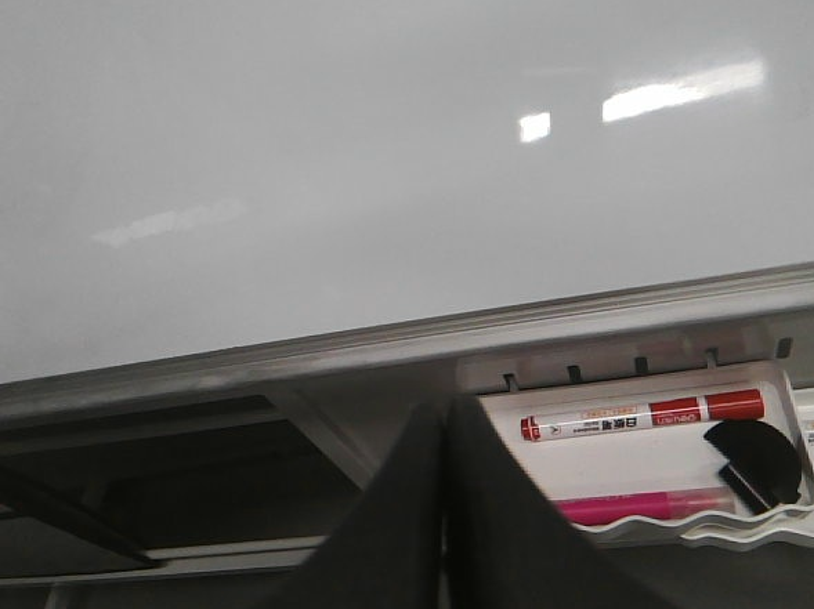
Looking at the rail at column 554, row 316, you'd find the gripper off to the left in this shot.
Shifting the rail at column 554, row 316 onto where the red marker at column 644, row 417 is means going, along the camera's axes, 7.5 cm right, 7.2 cm down and 12.6 cm forward.
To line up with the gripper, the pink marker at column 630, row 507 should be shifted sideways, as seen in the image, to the left.
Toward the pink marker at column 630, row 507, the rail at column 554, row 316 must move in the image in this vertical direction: down.
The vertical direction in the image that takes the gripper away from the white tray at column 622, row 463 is up.
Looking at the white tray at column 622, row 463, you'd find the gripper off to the left in this shot.
